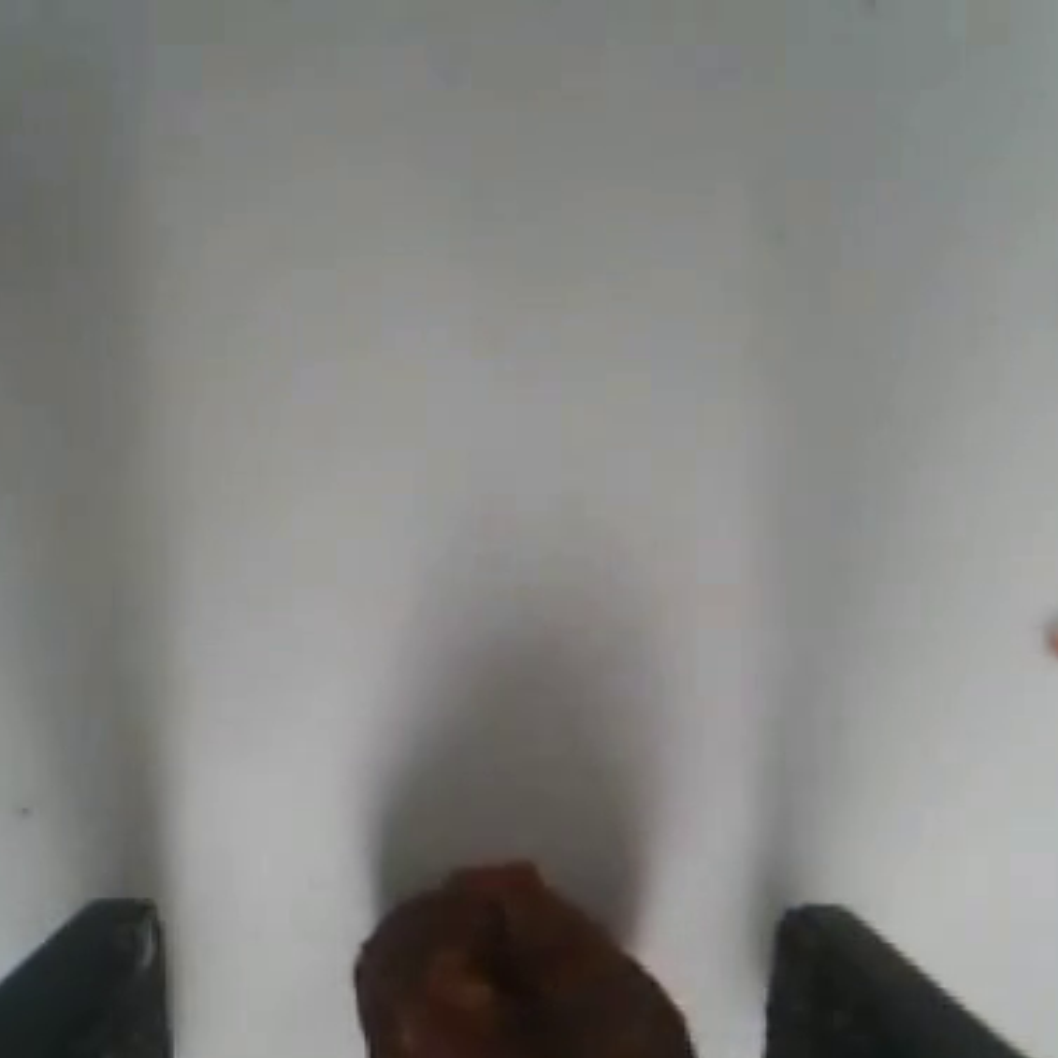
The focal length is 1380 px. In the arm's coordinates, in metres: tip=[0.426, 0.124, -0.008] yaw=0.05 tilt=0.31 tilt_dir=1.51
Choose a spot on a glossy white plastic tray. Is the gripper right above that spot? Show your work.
Glossy white plastic tray: at (416, 422)
Spot straight below the gripper: (461, 986)
Error right in the image ≈ -0.005 m
Error up in the image ≈ 0.049 m
Image right, in the arm's axes = (cos(yaw), sin(yaw)) = (cos(0.05), sin(0.05)) = (0.999, 0.050)
Image up, in the arm's axes = (-sin(yaw), cos(yaw)) = (-0.050, 0.999)
Move = error right × image right + error up × image up = -0.005 × (0.999, 0.050) + 0.049 × (-0.050, 0.999) = (-0.007, 0.049) m
Target = tip + move = (0.426, 0.124) + (-0.007, 0.049) = (0.419, 0.173) m
Length of the move = √((-0.007)² + 0.049²) = 0.049 m
Lined up (within 0.02 m)? 0.049 ≥ 0.02, so no
